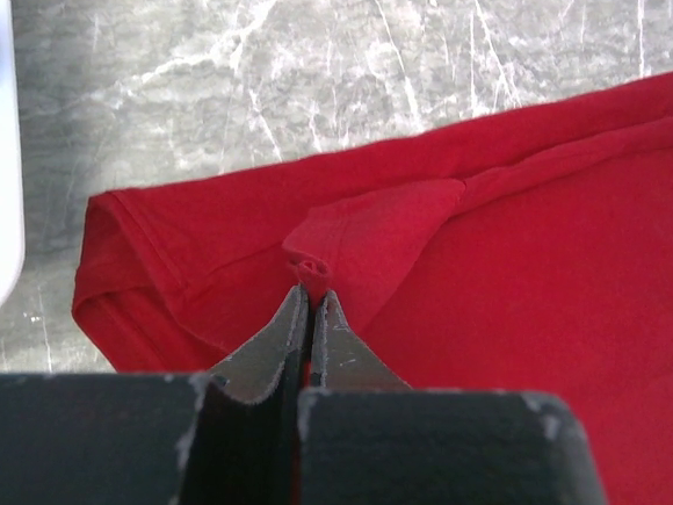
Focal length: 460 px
* **more distant of the surface at (147, 86) / the surface at (521, 283):** The surface at (521, 283)
* **depth separation the surface at (190, 367) to the surface at (412, 34):** 9.7 cm
* **d(the surface at (549, 345), the surface at (137, 56)):** 38.6 cm
* **3D dist the surface at (521, 283) to the surface at (266, 78):** 26.1 cm
* **distance from camera to the surface at (549, 345):** 37.4 cm
* **distance from camera to the surface at (266, 78):** 33.9 cm
* **the surface at (137, 56) distance from viewpoint:** 31.4 cm
